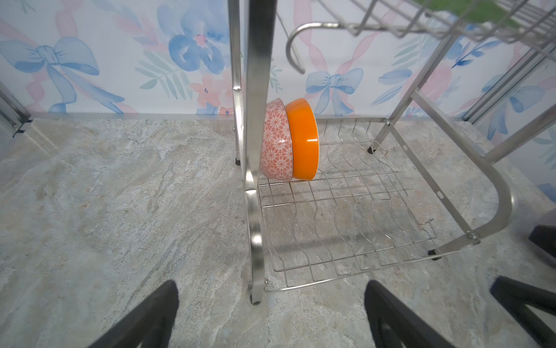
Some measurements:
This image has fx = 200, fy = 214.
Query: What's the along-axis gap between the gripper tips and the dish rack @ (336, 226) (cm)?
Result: It's 21 cm.
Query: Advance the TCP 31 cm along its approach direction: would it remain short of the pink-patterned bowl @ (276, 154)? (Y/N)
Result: N
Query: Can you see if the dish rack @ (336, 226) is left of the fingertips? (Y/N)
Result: N
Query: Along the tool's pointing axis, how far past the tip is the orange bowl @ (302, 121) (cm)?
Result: Approximately 20 cm.
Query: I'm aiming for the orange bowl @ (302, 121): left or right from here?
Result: Right, as far as I can tell.
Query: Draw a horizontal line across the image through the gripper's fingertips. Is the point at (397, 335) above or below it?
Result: The point at (397, 335) appears below the gripper's fingertips in the image.
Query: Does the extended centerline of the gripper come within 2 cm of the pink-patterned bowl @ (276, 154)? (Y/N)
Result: Y
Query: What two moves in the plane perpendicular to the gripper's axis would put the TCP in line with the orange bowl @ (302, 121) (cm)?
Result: Go 4 cm right and 4 cm up.
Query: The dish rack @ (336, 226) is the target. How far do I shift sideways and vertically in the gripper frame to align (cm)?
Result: You'd move 11 cm right and 14 cm down.
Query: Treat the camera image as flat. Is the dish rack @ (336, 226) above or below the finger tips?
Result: In the camera image, the dish rack @ (336, 226) is above the finger tips.
